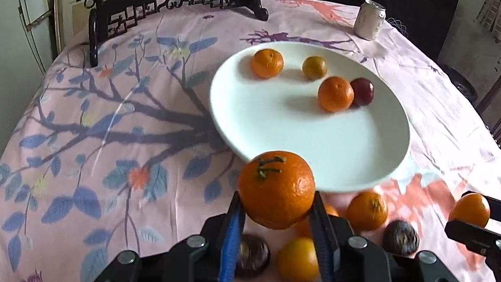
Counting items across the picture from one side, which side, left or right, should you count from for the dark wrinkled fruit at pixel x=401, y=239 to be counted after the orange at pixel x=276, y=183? left
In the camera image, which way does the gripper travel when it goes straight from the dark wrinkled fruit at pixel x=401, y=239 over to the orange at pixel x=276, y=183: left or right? left
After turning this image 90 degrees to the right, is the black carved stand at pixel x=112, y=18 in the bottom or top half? top
